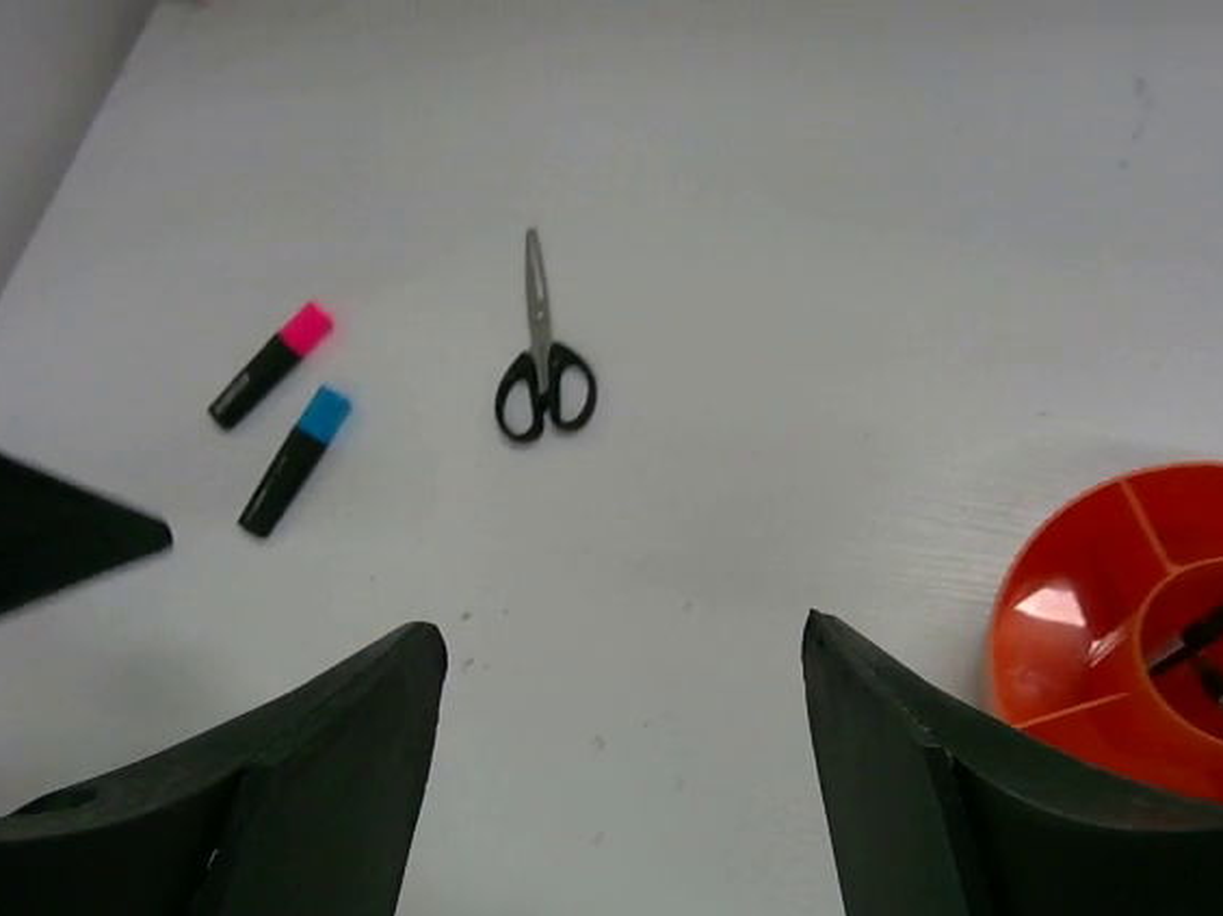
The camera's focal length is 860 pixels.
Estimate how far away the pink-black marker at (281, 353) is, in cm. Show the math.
True size ~ 10.5 cm
Edge pixels: (214, 419), (326, 311)
Size in the image = sqrt((326 - 214)**2 + (419 - 311)**2) = 156 px
Distance from the camera = focal length * true size / size in the image = 860 * 10.5 / 156 = 57.9 cm
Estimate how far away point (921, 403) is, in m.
0.446
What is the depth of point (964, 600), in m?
0.408
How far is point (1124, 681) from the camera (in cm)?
28.6
